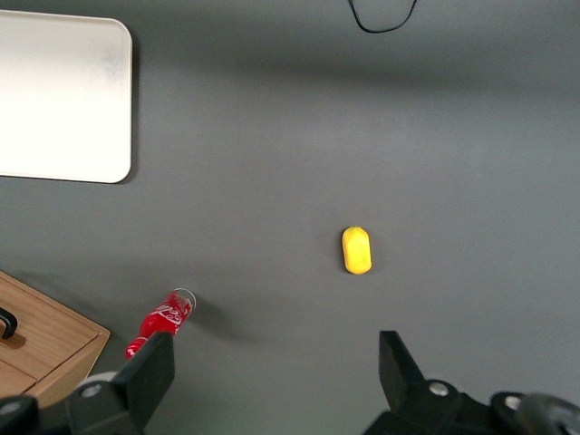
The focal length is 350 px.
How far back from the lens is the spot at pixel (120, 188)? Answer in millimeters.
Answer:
I'd estimate 611mm.
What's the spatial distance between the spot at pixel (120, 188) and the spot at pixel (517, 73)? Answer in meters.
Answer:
roughly 0.710m
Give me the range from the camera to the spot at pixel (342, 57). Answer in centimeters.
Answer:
About 58.0cm from the camera.
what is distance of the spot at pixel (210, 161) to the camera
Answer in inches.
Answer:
Roughly 23.8in.
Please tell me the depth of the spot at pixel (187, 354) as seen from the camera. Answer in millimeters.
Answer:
About 655mm.
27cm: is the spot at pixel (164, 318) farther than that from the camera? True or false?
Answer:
true
